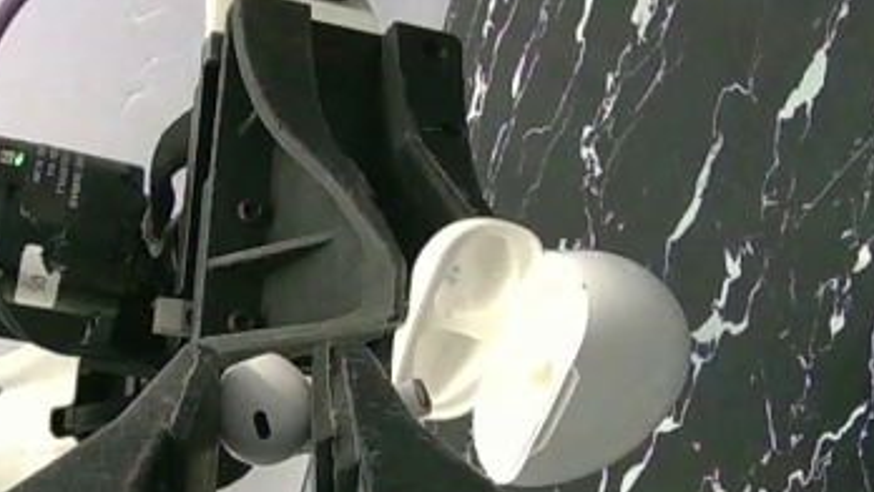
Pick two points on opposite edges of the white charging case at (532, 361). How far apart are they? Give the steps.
Physical size ≈ 5.0 cm
Edge pixels: (404, 322), (671, 404)
Apparent size = √((671 - 404)² + (404 - 322)²) = 279 px
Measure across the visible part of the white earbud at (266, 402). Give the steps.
Physical size ≈ 1.7 cm
Edge pixels: (266, 355), (266, 463)
Apparent size = 463 - 355 = 108 px
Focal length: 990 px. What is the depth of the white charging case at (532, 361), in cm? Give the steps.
Depth = focal length × physical size / apparent size = 990 × 5.0 / 279 = 17.7 cm
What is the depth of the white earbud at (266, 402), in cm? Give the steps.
Depth = focal length × physical size / apparent size = 990 × 1.7 / 108 = 15.6 cm
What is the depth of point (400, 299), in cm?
18.9
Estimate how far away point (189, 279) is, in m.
0.266
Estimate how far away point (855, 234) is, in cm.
31.1
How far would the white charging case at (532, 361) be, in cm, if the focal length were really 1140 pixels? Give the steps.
Depth = focal length × physical size / apparent size = 1140 × 5.0 / 279 = 20.4 cm
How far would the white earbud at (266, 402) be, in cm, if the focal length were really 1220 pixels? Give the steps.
Depth = focal length × physical size / apparent size = 1220 × 1.7 / 108 = 19.2 cm
